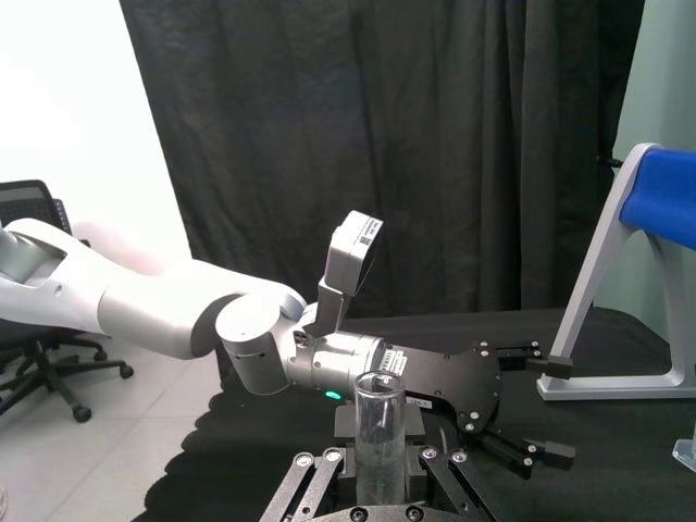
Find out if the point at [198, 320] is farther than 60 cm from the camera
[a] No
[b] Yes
[a]
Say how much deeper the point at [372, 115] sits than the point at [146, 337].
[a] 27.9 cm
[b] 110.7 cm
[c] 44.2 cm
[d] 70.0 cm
[d]
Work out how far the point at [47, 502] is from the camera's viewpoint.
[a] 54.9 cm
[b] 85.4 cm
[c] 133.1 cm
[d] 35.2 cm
[c]
